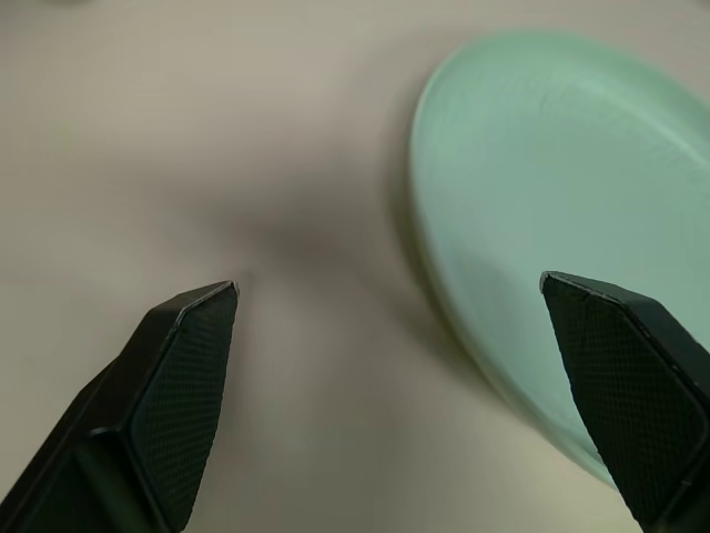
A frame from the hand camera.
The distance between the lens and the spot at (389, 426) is 4.4 inches.
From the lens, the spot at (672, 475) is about 2.4 inches away.
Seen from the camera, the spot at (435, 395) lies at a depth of 4.7 inches.
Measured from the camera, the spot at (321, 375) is 4.5 inches away.
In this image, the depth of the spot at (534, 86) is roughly 7.4 inches.
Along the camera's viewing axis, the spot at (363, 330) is 4.9 inches out.
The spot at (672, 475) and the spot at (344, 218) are 4.0 inches apart.
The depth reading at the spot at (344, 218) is 5.5 inches.
